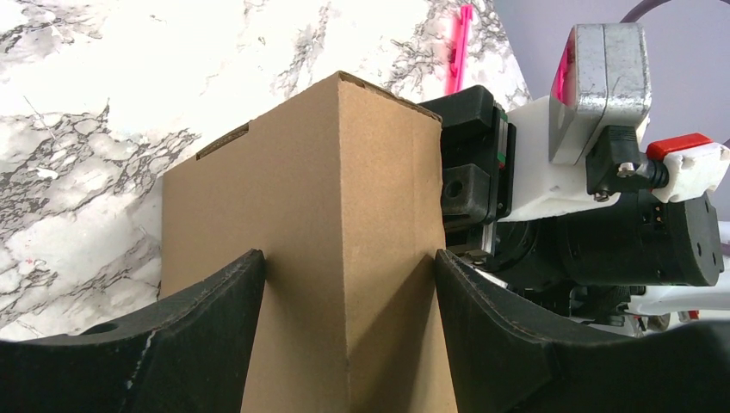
What's the sideways correction so the jaws line up with the cardboard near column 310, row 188? (Unit: millimeters)
Left by 12 mm.
